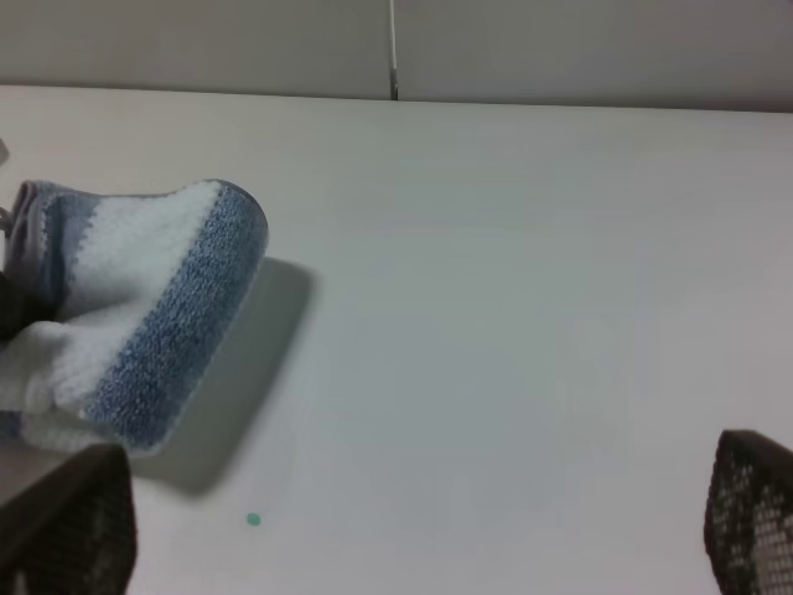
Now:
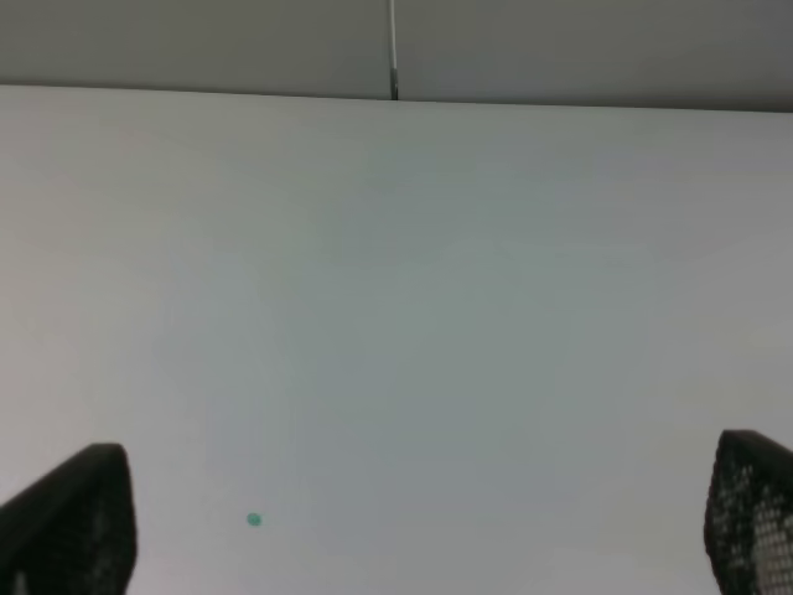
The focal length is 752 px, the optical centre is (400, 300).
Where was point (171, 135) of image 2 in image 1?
[171, 136]
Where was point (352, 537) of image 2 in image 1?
[351, 537]
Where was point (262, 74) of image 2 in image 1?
[262, 75]
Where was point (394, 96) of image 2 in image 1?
[394, 96]
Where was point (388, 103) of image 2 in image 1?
[388, 102]
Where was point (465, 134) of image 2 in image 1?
[465, 133]
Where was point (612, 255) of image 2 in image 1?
[613, 254]
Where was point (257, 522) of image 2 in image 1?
[256, 522]
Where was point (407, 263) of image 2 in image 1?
[406, 263]
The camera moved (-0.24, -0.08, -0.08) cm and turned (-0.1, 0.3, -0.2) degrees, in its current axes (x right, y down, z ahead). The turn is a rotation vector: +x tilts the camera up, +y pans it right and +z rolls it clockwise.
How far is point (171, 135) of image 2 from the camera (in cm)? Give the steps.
Same point in image 1: (171, 136)
Lens distortion: small
Corrected for the turn = (171, 136) rotated by (0.1, -0.3, 0.2) degrees = (167, 134)
Shift in x = 167 - 171 = -4 px, too small to triangulate
Depth by eye ≈ 63.8 cm
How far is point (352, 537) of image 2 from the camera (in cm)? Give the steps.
Same point in image 1: (351, 537)
Lens distortion: small
Corrected for the turn = (351, 537) rotated by (0.1, -0.3, 0.2) degrees = (346, 535)
Shift in x = 346 - 352 = -6 px, too small to triangulate
Depth by eye ≈ 39.4 cm
